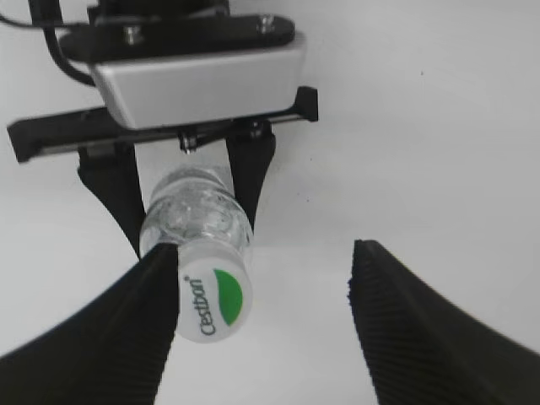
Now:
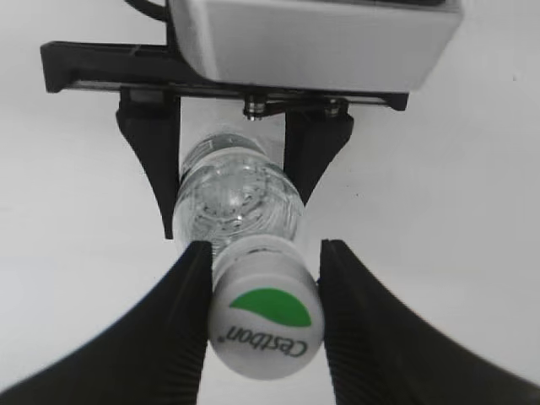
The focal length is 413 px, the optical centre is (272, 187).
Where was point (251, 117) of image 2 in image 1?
[187, 151]
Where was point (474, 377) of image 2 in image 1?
on the gripper
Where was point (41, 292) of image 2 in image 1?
hidden
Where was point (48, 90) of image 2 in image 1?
[19, 161]
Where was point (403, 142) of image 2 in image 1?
[337, 143]
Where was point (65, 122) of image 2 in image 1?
[40, 186]
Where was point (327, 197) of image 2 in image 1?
[283, 204]
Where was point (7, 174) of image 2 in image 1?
out of view
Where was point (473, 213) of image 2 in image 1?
[412, 192]
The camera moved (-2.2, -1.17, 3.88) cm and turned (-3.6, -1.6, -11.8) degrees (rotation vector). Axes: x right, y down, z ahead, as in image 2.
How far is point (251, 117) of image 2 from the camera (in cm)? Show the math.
Match in image 1: (187, 151)
Lens distortion: small
With the camera's turn undone = (187, 151) rotated by (3.6, 1.6, 11.8) degrees = (210, 110)
Disparity in x = 210 - 251 = -41 px
Pixels from centre = 210 - 272 = -62 px
Depth = (focal length * move right - pixels from centre * move ahead) / disparity = (413 * (-2.2) - (-62) * 3.88) / (-41) = (-908.6 - (-240.56)) / (-41) = -668.04 / (-41) = 16.3 cm
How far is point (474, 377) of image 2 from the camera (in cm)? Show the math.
Match in image 1: it moves with the camera, so can't triangulate
Estimated depth ~ 6.0 cm
